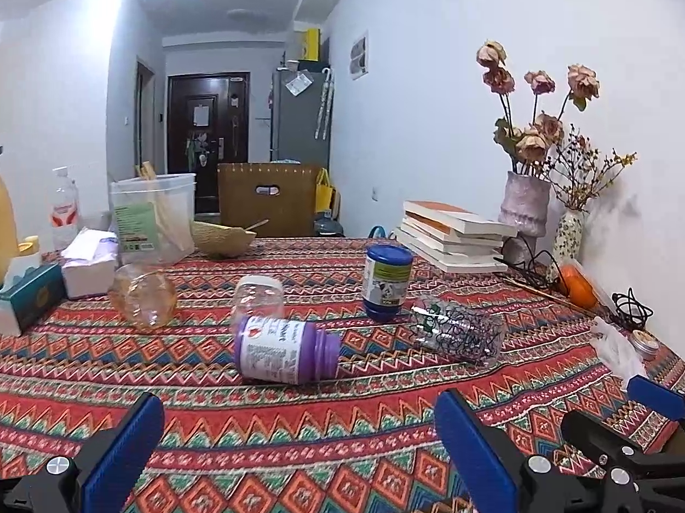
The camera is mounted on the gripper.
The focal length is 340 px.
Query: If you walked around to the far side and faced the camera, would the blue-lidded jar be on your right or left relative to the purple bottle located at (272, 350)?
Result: left
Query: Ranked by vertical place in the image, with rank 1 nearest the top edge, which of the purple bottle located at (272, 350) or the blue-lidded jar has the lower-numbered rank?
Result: the blue-lidded jar
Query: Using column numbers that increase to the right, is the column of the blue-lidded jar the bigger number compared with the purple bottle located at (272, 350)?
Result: yes
